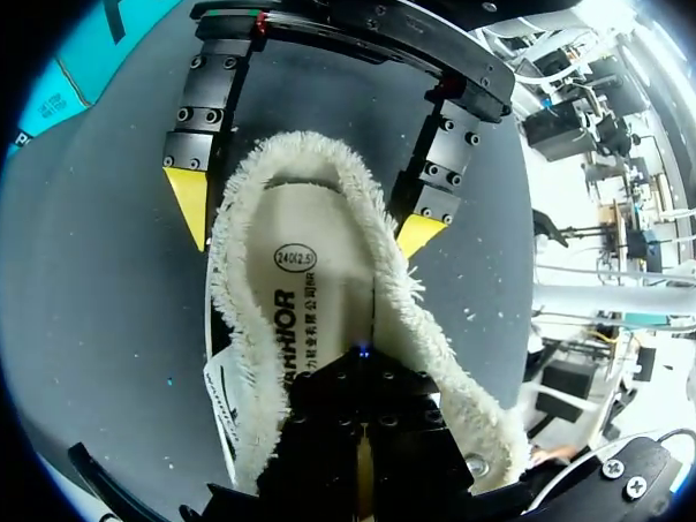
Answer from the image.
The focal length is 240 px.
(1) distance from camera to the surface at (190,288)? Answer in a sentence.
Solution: The camera sees the surface at (190,288) at a depth of 10.3 cm.
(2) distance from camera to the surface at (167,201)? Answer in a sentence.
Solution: Seen from the camera, the surface at (167,201) lies at a depth of 9.9 cm.
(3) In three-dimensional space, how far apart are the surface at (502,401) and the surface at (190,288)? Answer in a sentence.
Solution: The surface at (502,401) and the surface at (190,288) are 28.0 cm apart.
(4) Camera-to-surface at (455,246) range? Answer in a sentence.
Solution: Judging by eye, the surface at (455,246) is 15.9 cm from the camera.
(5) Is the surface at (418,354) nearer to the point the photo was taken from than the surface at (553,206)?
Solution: Yes
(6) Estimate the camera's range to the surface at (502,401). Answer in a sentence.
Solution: The z-distance from the camera to the surface at (502,401) is 18.1 cm.
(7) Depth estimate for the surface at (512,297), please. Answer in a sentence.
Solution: The z-distance from the camera to the surface at (512,297) is 18.3 cm.
